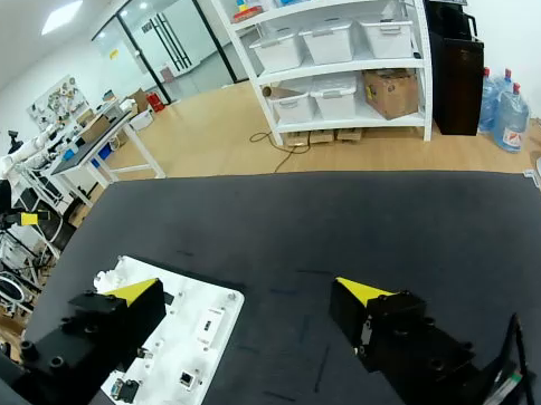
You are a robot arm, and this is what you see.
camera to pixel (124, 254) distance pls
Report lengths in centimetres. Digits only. 42.4
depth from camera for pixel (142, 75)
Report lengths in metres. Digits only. 3.050
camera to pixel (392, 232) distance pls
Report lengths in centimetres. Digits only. 27.6
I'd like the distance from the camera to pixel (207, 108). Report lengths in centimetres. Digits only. 278.6
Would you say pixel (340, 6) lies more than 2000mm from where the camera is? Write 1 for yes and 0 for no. 0
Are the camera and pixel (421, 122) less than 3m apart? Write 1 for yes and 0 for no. 1
